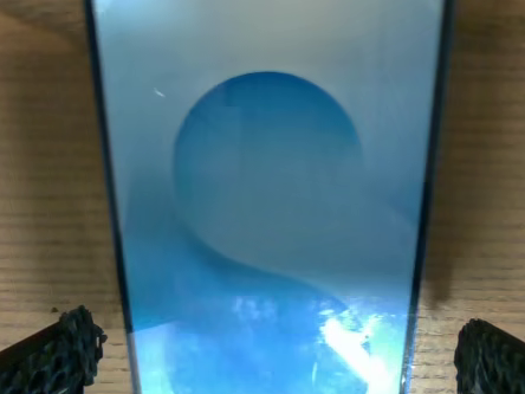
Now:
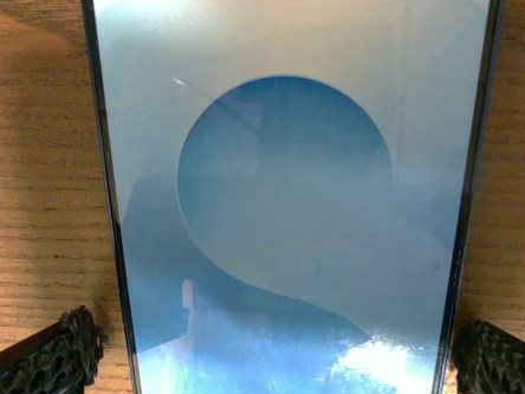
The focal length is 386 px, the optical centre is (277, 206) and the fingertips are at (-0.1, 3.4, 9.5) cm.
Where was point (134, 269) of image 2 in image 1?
[133, 250]
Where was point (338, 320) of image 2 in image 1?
[320, 294]
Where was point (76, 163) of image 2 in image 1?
[76, 155]
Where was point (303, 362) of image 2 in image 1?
[289, 334]
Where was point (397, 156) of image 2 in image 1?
[367, 143]
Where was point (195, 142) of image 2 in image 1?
[185, 138]
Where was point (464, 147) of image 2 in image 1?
[424, 131]
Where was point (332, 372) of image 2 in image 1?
[315, 341]
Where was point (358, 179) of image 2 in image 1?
[333, 164]
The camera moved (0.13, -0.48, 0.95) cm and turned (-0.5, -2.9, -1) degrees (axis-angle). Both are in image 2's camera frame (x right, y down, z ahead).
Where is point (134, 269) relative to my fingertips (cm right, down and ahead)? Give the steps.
Same point in image 1: (133, 250)
Lens distortion: small
With the camera's turn undone = (133, 250) rotated by (0.5, 2.9, 1) degrees = (154, 244)
Disparity in y = 244 − 269 = -25 px
Pixels from centre = 244 − 206 = 38 px
Depth = (focal length × move down − pixels from centre × move ahead) / disparity = (386 × (-0.48) − 38 × 0.95) / (-25) = (-185.28 − 36.1) / (-25) = -221.38 / (-25) = 8.9 cm
Right of the camera = (x − centre x) × depth / focal length = (134 − 277) × 8.9 / 386 = -3.3 cm
Down from the camera = (y − centre y) × depth / focal length = (269 − 206) × 8.9 / 386 = 1.5 cm
From the fingertips = (right, down, depth) − fingertips = (-3.3, 1.5, 8.9) − (-0.1, 3.4, 9.5) = (-3.2, -1.9, -0.6) cm
Would the fingertips close on that exact spot? no
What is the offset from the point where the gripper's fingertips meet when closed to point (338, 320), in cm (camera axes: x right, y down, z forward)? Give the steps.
Same point in image 1: (320, 294)
Lens distortion: small
With the camera's turn undone = (320, 294) rotated by (0.5, 2.9, 1) degrees = (338, 292)
Disparity in y = 292 − 320 = -28 px
Pixels from centre = 292 − 206 = 86 px
Depth = (focal length × move down − pixels from centre × move ahead) / disparity = (386 × (-0.48) − 86 × 0.95) / (-28) = (-185.28 − 81.7) / (-28) = -266.98 / (-28) = 9.5 cm
Right of the camera = (x − centre x) × depth / focal length = (338 − 277) × 9.5 / 386 = 1.5 cm
Down from the camera = (y − centre y) × depth / focal length = (320 − 206) × 9.5 / 386 = 2.8 cm
From the fingertips = (right, down, depth) − fingertips = (1.5, 2.8, 9.5) − (-0.1, 3.4, 9.5) = (1.6, -0.6, 0.0) cm
Would the fingertips close on that exact spot? yes
